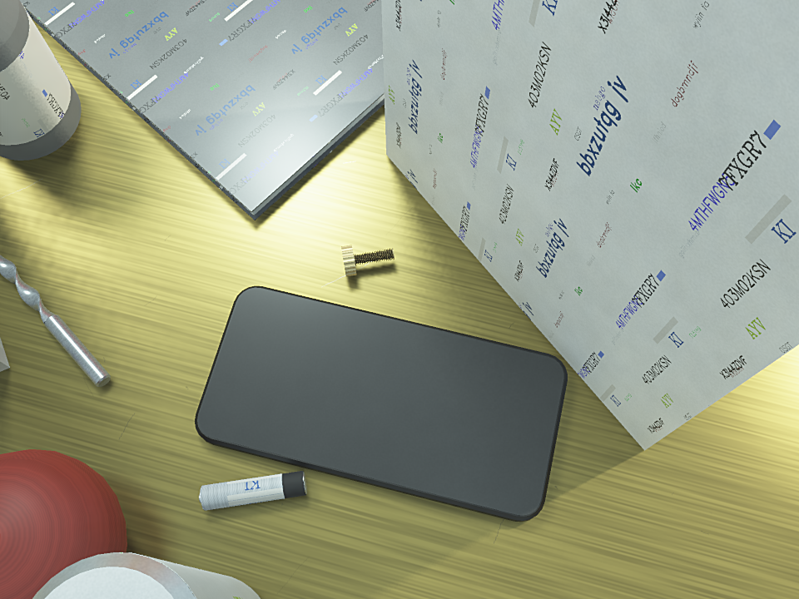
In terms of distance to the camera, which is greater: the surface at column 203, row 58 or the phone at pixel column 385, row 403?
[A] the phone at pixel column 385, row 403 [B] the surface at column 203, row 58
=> B
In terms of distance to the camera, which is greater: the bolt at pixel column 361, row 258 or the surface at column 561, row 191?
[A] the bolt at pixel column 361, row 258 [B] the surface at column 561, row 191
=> A
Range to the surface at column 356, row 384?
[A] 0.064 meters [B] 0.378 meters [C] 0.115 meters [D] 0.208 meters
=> B
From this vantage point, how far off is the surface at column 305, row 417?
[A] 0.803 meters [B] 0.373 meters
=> B
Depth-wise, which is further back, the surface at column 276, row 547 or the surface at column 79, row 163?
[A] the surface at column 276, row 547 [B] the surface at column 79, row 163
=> B
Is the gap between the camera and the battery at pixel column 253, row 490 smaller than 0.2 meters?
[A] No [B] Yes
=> A
